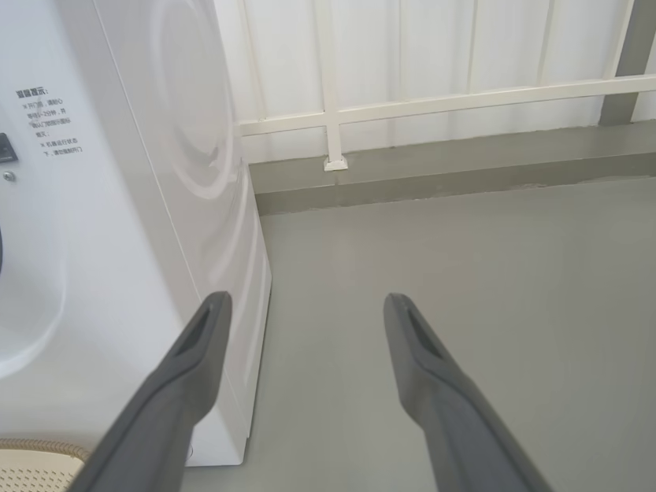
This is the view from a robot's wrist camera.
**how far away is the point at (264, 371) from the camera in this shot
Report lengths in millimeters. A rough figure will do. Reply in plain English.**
The depth is 663 mm.

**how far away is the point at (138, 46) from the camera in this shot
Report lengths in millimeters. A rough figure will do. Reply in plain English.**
The depth is 329 mm.

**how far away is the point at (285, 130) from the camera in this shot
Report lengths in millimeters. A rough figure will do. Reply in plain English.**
The depth is 1204 mm.

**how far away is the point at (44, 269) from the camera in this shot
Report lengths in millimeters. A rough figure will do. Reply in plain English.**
The depth is 339 mm.

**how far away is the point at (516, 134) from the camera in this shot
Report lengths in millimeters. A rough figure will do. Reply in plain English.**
The depth is 1351 mm.

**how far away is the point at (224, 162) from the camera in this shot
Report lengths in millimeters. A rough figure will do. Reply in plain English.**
The depth is 573 mm.

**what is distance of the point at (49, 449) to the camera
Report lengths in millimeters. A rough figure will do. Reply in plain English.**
Depth: 414 mm.

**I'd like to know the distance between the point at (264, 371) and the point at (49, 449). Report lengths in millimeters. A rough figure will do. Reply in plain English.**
Approximately 333 mm.

